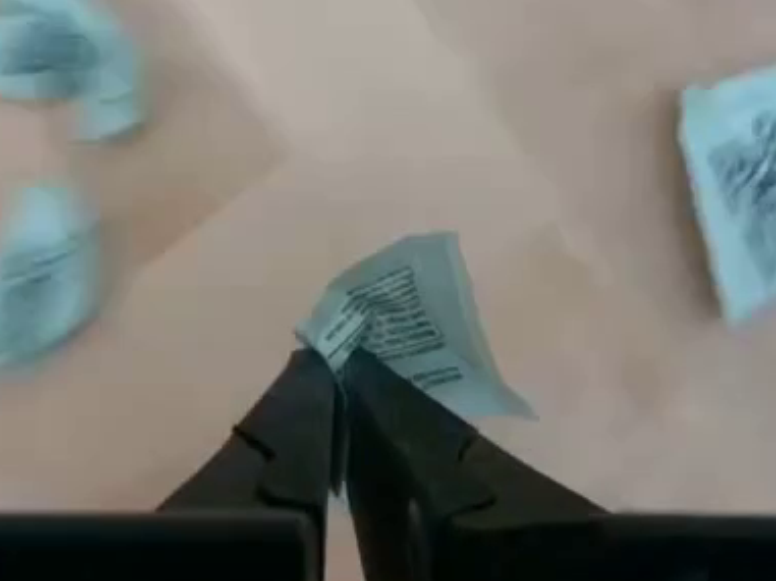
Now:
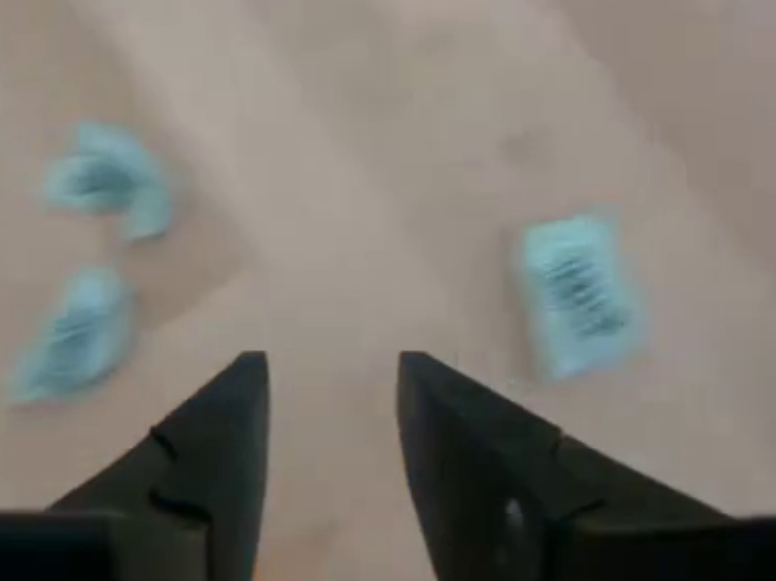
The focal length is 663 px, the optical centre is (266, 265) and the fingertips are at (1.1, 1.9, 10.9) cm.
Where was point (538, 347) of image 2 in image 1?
[714, 269]
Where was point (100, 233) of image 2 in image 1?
[48, 131]
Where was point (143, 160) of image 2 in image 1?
[103, 22]
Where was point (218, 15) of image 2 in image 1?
out of view
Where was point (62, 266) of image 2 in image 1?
[0, 180]
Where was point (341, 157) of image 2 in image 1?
out of view
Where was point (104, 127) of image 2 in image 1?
out of view
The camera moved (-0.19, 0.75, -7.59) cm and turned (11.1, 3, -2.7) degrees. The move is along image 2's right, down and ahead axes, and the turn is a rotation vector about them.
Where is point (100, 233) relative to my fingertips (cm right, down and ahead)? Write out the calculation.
Match in image 1: (48, 131)
Lens distortion: small
Corrected for the turn = (48, 131) rotated by (-11.1, -3, 2.7) degrees = (18, 249)
Disparity in x = 18 − 100 = -82 px
Pixels from centre = 18 − 266 = -248 px
Depth = (focal length × move right − pixels from centre × move ahead) / disparity = (663 × (-0.19) − (-248) × (-7.59)) / (-82) = (-125.97 − 1882.32) / (-82) = -2008.29 / (-82) = 24.5 cm
Right of the camera = (x − centre x) × depth / focal length = (100 − 266) × 24.5 / 663 = -6.1 cm
Down from the camera = (y − centre y) × depth / focal length = (233 − 265) × 24.5 / 663 = -1.2 cm
From the fingertips = (right, down, depth) − fingertips = (-6.1, -1.2, 24.5) − (1.1, 1.9, 10.9) = (-7.2, -3.1, 13.6) cm
Would the fingertips close on that exact spot? no
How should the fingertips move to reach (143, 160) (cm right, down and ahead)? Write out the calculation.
Match in image 1: (103, 22)
Lens distortion: small
Corrected for the turn = (103, 22) rotated by (-11.1, -3, 2.7) degrees = (83, 150)
Disparity in x = 83 − 143 = -60 px
Pixels from centre = 83 − 266 = -183 px
Depth = (focal length × move right − pixels from centre × move ahead) / disparity = (663 × (-0.19) − (-183) × (-7.59)) / (-60) = (-125.97 − 1388.97) / (-60) = -1514.94 / (-60) = 25.2 cm
Right of the camera = (x − centre x) × depth / focal length = (143 − 266) × 25.2 / 663 = -4.7 cm
Down from the camera = (y − centre y) × depth / focal length = (160 − 265) × 25.2 / 663 = -4.0 cm
From the fingertips = (right, down, depth) − fingertips = (-4.7, -4.0, 25.2) − (1.1, 1.9, 10.9) = (-5.8, -5.9, 14.3) cm
Would the fingertips close on that exact spot? no
